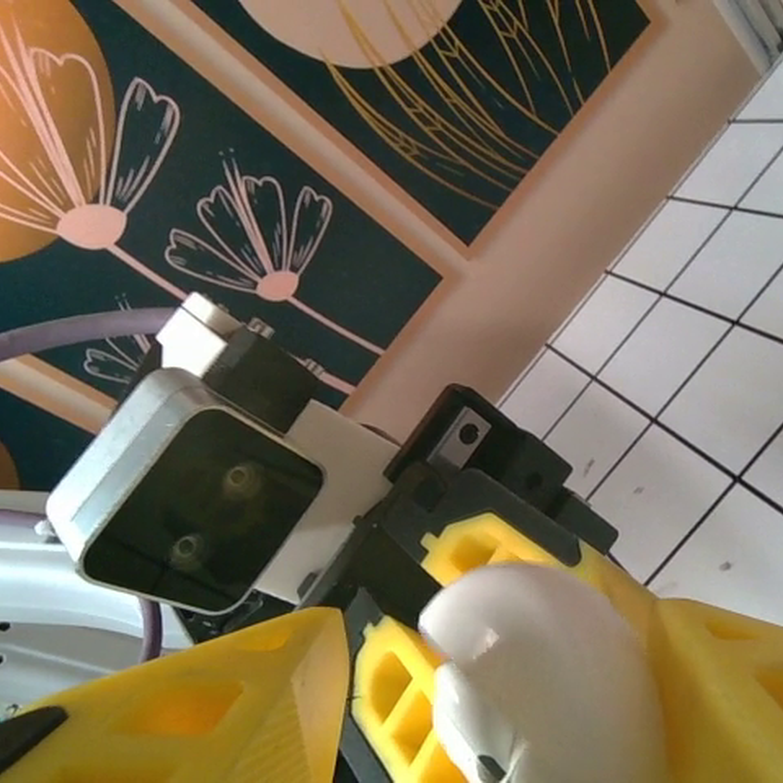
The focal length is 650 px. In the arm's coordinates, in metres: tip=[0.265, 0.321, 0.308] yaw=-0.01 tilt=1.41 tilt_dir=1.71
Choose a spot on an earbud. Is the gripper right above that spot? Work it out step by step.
Earbud: pixel (547, 689)
Spot straight below the gripper: (493, 636)
Error right in the image ≈ 0.010 m
Error up in the image ≈ -0.012 m
Image right, in the arm's axes = (cos(yaw), sin(yaw)) = (cos(-0.01), sin(-0.01)) = (1.000, -0.010)
Image up, in the arm's axes = (-sin(yaw), cos(yaw)) = (0.010, 1.000)
Move = error right × image right + error up × image up = 0.010 × (1.000, -0.010) + (-0.012) × (0.010, 1.000) = (0.010, -0.012) m
New position = tip + move = (0.265, 0.321) + (0.010, -0.012) = (0.275, 0.309) m
Distance to move = √(0.010² + (-0.012)²) = 0.016 m
Lined up (within 0.02 m)? 0.016 < 0.02, so yes
